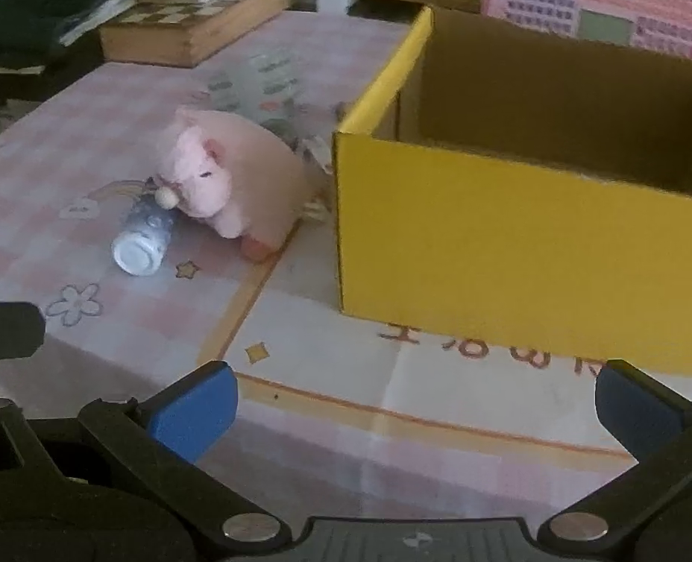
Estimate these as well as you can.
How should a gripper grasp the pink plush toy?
Gently, around its soft body.
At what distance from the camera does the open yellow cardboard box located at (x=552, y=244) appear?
Its depth is about 24.6 cm.
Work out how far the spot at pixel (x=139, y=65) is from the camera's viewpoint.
The spot at pixel (x=139, y=65) sits about 60.5 cm away.
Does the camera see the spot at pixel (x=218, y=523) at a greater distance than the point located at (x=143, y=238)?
No.
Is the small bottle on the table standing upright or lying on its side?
The small bottle is lying on its side.
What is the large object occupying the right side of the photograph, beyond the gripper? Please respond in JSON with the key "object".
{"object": "yellow cardboard box"}
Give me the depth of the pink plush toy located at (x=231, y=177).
Maybe 31.4 cm.
